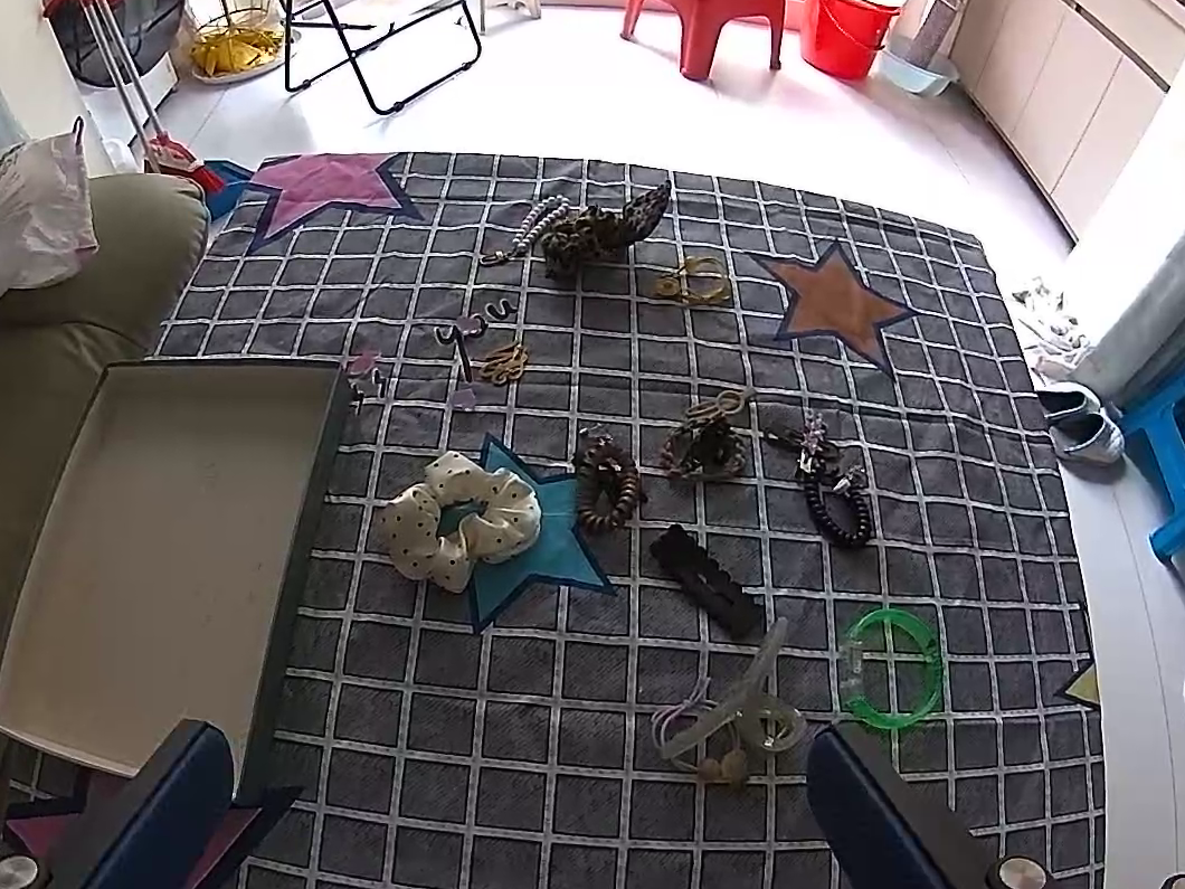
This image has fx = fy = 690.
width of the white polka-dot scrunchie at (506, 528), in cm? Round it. 6cm
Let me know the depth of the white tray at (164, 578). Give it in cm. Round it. 42cm
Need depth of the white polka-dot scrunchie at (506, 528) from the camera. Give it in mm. 412mm
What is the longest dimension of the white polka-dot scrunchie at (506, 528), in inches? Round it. 4in
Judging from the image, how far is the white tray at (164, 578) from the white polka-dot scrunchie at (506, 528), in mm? 235mm
